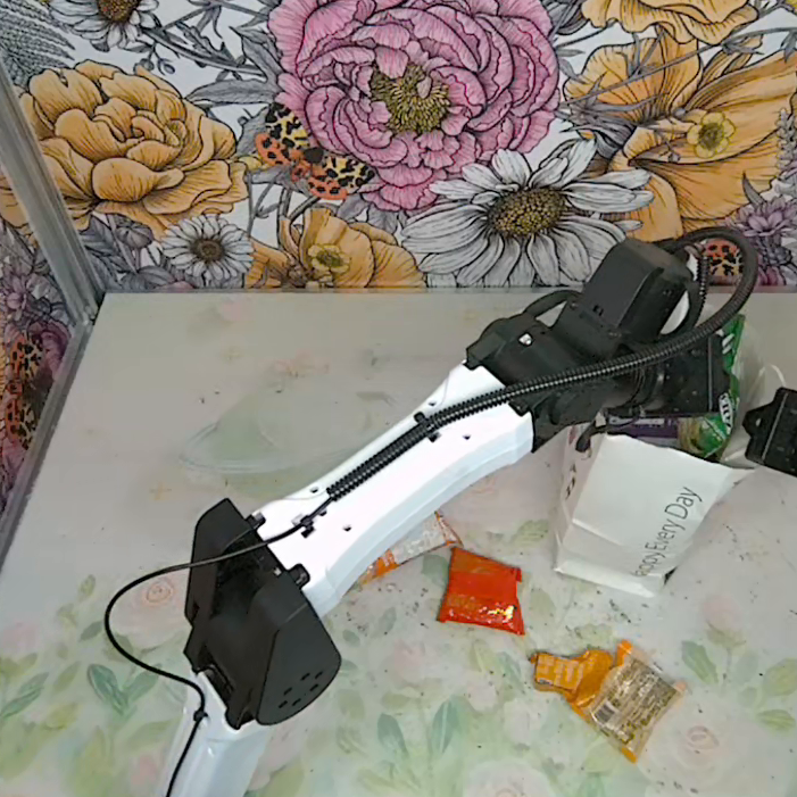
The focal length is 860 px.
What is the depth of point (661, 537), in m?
0.84
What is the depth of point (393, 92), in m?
1.02
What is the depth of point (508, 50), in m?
0.99
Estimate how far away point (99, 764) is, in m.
0.83
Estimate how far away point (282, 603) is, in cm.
47.8
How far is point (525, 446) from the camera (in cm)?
56.9
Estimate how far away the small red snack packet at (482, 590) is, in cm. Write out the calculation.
Endpoints: (440, 584), (524, 597)
Physical span ≈ 9.2 cm
Span in the image = √((524 - 440)² + (597 - 584)²) = 85 px
Depth = focal length · physical span / span in the image = 860 · 9.2 / 85 = 93.1 cm
